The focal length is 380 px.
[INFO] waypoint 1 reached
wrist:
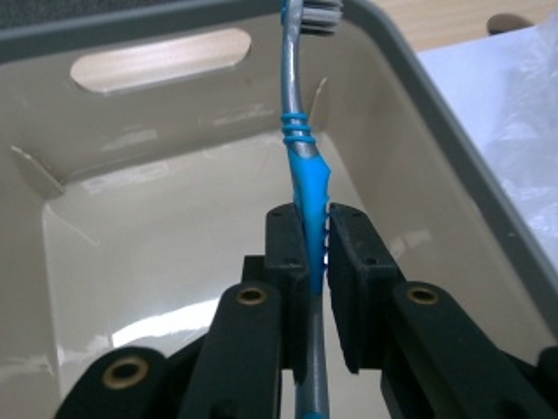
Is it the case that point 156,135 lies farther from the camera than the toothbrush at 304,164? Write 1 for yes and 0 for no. 1
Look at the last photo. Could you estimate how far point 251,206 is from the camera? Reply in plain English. Depth: 21.5 cm.
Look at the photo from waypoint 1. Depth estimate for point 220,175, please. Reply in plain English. It's 22.2 cm away.
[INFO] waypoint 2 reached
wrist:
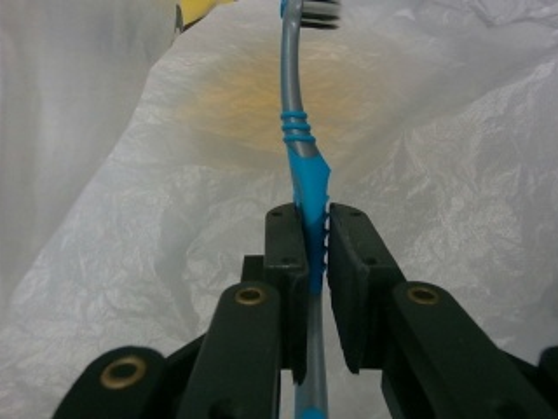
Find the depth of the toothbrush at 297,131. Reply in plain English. The toothbrush at 297,131 sits about 10.8 cm away.
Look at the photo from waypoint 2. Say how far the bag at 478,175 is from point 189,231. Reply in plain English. I'd say 15.4 cm.
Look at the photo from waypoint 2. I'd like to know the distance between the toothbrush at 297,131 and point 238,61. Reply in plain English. About 15.4 cm.
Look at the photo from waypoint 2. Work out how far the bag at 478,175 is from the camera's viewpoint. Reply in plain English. I'd estimate 20.1 cm.
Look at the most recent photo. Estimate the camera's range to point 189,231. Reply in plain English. 18.4 cm or so.
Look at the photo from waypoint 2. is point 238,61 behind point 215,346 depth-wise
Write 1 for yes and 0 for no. 1
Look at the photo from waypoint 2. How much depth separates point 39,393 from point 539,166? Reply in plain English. Around 3.5 cm, I think.
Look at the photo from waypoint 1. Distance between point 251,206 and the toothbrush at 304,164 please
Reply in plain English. The distance is about 12.4 cm.
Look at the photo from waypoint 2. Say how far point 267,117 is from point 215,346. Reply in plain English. Somewhere around 17.8 cm.
